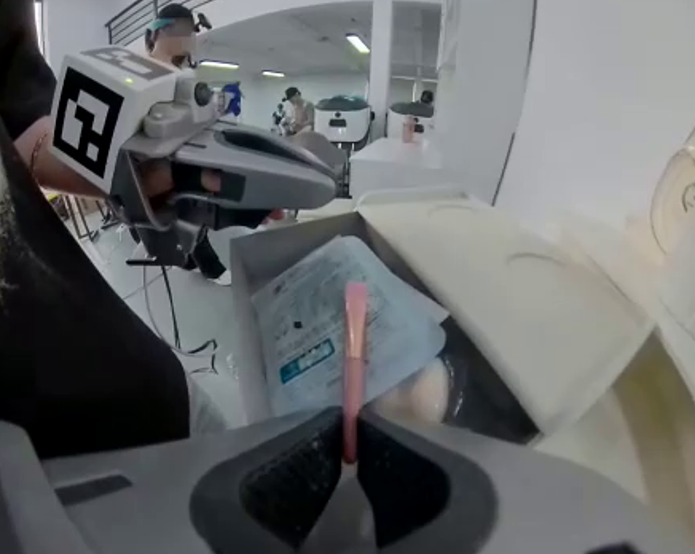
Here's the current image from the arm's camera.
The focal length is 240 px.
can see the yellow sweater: NO
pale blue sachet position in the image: [333, 322]
